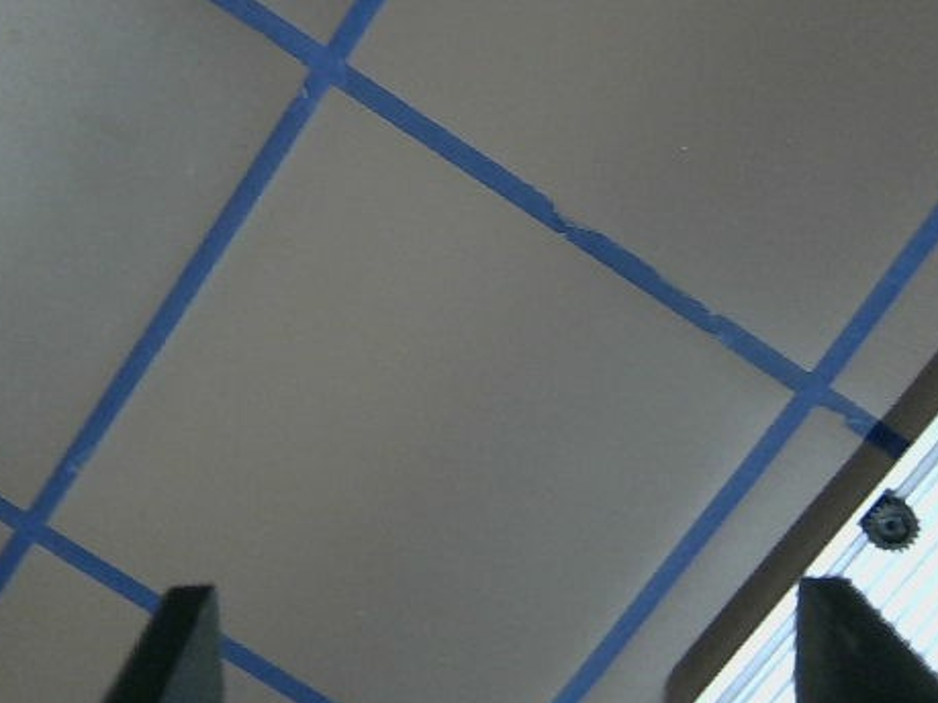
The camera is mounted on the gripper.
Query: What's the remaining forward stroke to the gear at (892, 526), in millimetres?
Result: Roughly 232 millimetres ahead of the tips.
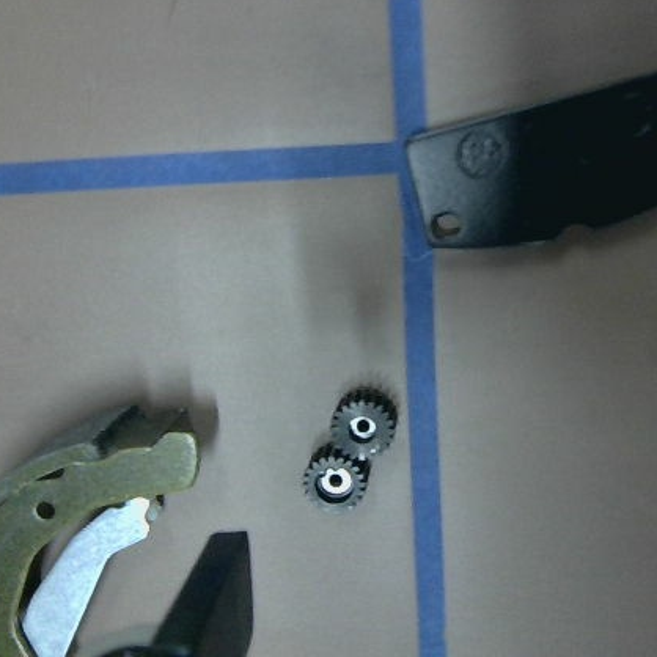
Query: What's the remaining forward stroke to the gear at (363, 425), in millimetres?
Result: Roughly 83 millimetres ahead of the tips.
